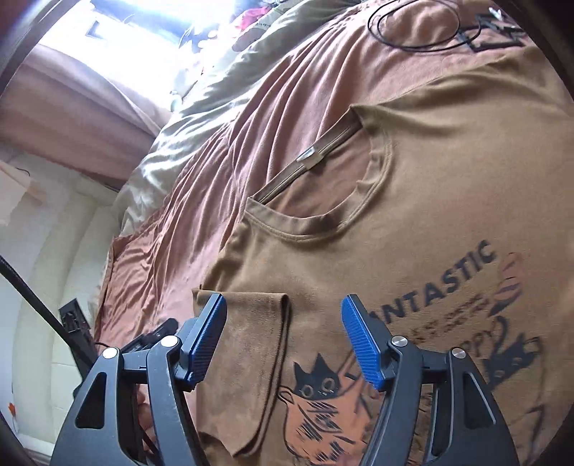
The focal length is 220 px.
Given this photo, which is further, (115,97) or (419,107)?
(115,97)

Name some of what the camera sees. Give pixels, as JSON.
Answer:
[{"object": "brown T-shirt", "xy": [413, 201]}]

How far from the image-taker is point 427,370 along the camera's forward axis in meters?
0.062

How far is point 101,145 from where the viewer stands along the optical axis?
30.60 inches

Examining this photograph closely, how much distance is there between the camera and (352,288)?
0.151m

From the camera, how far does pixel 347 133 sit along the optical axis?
18.5 centimetres

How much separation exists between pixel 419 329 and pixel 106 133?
1.260 meters

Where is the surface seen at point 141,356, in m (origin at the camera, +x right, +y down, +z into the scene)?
(-0.057, 0.045, 0.069)

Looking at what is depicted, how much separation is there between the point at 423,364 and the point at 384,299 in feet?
0.228

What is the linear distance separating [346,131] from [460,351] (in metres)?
0.190

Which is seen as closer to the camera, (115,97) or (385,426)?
(385,426)

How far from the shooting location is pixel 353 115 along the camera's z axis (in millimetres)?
178

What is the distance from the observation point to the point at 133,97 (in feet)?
2.241

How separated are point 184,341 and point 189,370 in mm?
14

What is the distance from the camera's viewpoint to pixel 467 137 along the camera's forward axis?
10.9 cm

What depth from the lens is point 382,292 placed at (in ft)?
0.442

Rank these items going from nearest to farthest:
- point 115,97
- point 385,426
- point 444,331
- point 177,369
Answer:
point 385,426, point 177,369, point 444,331, point 115,97

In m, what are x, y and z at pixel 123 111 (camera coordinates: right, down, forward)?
(-0.715, -0.585, 0.682)
